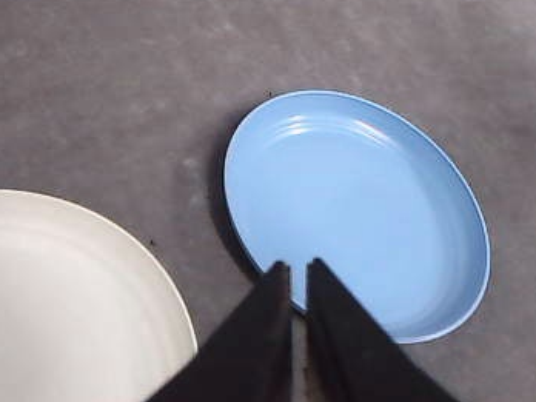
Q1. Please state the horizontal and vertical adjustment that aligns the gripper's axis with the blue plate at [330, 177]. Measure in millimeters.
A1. Right: 21 millimeters, down: 151 millimeters.

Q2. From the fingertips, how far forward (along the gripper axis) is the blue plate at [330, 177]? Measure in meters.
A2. 0.354 meters.

